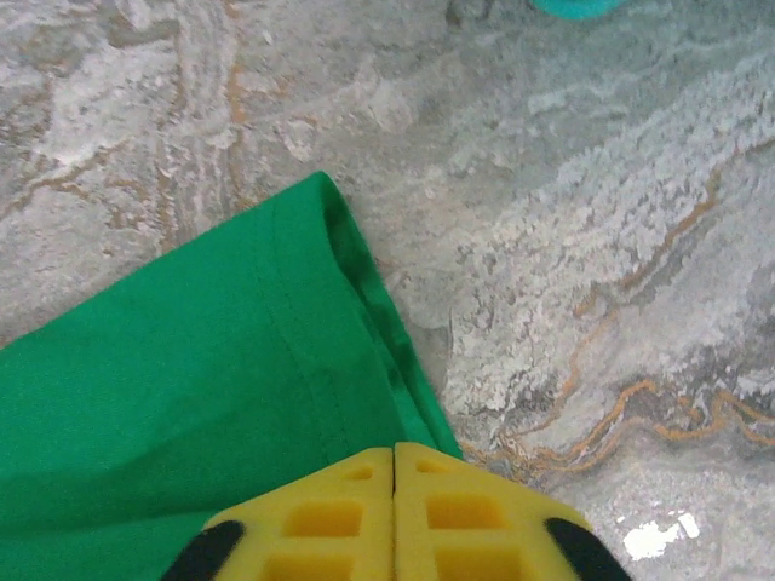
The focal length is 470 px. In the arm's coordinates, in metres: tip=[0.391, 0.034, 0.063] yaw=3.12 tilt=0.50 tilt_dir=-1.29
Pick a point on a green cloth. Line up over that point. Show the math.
Green cloth: pixel (244, 363)
Spot straight below the gripper: (417, 420)
Gap right in the image ≈ -0.051 m
Gap up in the image ≈ 0.016 m
Image right, in the arm's axes = (cos(yaw), sin(yaw)) = (cos(3.12), sin(3.12)) = (-1.000, 0.022)
Image up, in the arm's axes = (-sin(yaw), cos(yaw)) = (-0.022, -1.000)
Move = gap right × image right + gap up × image up = -0.051 × (-1.000, 0.022) + 0.016 × (-0.022, -1.000) = (0.051, -0.017) m
Goal = tip + move = (0.391, 0.034) + (0.051, -0.017) = (0.442, 0.017) m
Distance to move = √(0.051² + (-0.017)²) = 0.054 m
Already lined up (within 0.02 m)? 0.054 ≥ 0.02, so no
